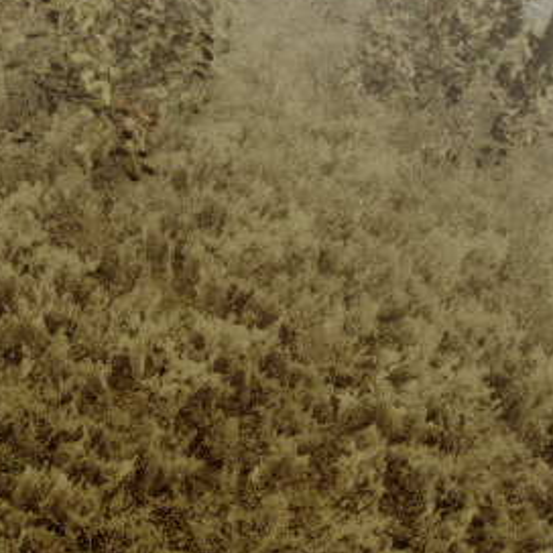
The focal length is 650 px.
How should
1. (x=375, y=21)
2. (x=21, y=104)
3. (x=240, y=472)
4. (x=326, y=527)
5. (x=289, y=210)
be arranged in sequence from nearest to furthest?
(x=326, y=527)
(x=240, y=472)
(x=289, y=210)
(x=21, y=104)
(x=375, y=21)

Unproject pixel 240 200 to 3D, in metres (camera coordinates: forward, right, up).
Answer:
(5.96, -0.34, 0.72)

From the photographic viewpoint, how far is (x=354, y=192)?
6.36 m

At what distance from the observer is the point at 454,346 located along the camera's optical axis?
5.74 metres

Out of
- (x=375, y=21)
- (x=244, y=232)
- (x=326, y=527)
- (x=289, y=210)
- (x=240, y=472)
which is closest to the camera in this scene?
(x=326, y=527)

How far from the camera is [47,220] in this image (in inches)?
195

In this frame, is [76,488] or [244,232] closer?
[76,488]

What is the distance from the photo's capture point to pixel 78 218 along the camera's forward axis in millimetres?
4707

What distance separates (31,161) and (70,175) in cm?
35

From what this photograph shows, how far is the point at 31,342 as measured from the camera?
4.07 metres

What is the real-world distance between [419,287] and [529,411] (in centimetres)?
130

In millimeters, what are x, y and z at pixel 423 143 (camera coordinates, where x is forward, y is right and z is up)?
(7847, 1763, 1633)

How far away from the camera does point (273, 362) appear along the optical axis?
4972 millimetres

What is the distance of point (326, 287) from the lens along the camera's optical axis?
555 centimetres

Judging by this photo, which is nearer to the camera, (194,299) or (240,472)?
(240,472)

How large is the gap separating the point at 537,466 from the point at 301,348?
1.96 metres

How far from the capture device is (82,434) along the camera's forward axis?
13.5ft

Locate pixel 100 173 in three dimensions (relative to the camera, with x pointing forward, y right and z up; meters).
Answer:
(5.99, -1.67, 0.98)

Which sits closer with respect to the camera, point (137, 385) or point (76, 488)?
point (76, 488)

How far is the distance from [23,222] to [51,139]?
91 centimetres

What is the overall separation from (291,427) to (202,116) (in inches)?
134

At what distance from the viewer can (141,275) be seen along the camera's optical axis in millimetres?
5118

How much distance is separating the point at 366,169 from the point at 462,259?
1.32 meters
